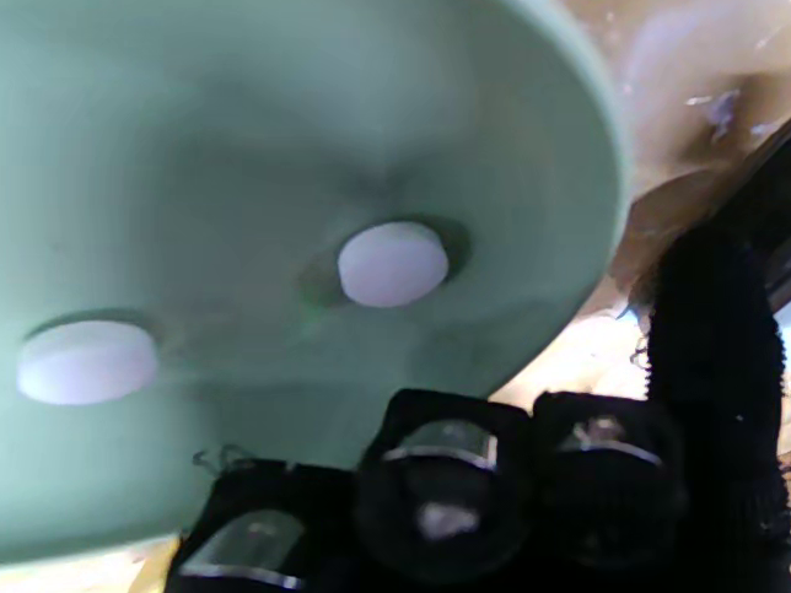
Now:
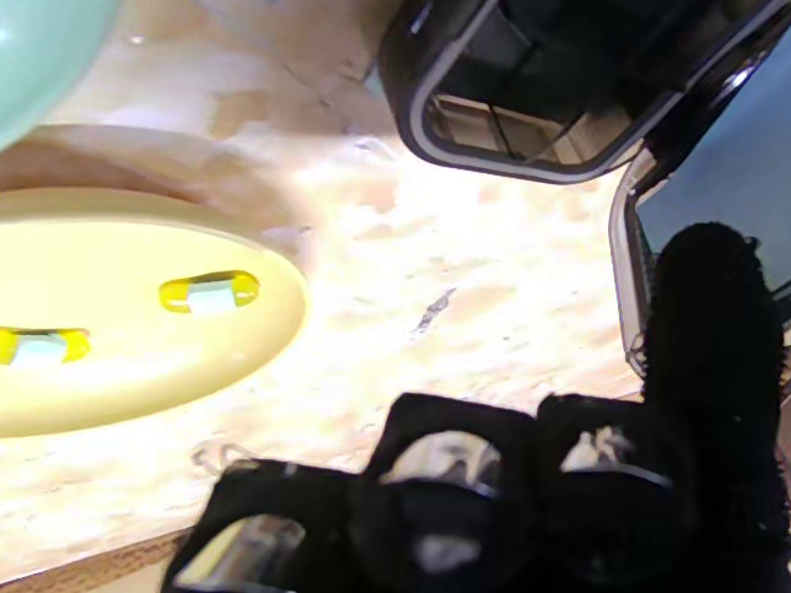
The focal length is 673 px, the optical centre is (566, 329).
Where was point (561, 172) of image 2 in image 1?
hidden
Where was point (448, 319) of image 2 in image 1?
hidden
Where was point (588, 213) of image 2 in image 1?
hidden
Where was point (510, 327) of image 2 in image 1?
hidden
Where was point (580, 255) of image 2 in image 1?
hidden
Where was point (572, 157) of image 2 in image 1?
hidden
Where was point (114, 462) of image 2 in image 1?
out of view
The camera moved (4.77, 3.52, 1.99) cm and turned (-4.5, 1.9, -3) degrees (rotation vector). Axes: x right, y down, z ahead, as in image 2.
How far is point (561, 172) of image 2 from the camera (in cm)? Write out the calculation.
Match in image 1: hidden, so can't triangulate
Estimated depth ≈ 15.8 cm
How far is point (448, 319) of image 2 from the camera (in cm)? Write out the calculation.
Match in image 1: hidden, so can't triangulate
Estimated depth ≈ 26.8 cm
